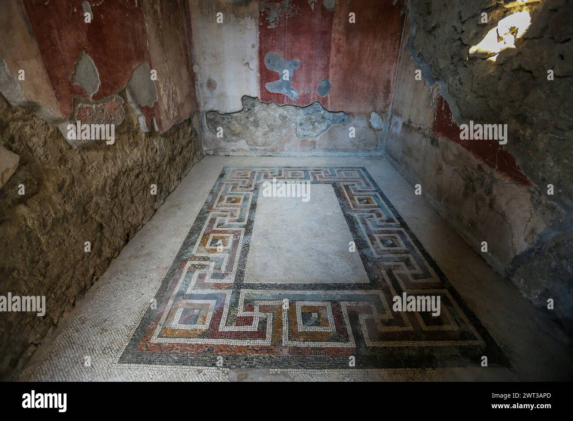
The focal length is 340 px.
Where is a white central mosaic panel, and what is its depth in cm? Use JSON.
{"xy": [302, 241], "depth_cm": 250.0}
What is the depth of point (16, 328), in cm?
158.0
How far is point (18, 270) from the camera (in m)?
1.600
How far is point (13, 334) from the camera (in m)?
1.565
